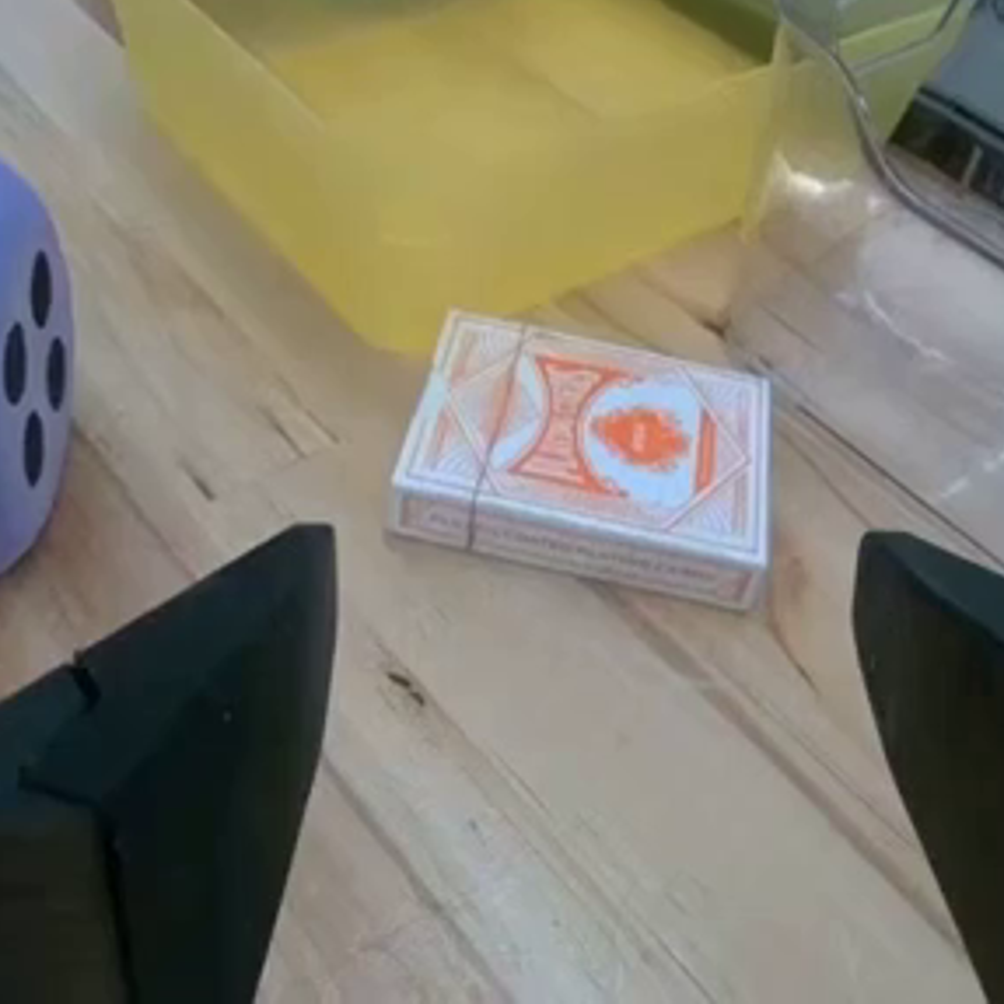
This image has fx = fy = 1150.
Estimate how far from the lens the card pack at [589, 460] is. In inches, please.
Around 11.2 in.
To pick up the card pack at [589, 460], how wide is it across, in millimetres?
Around 90 mm, I'd say.
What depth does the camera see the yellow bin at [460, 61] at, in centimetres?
Somewhere near 45.4 cm.
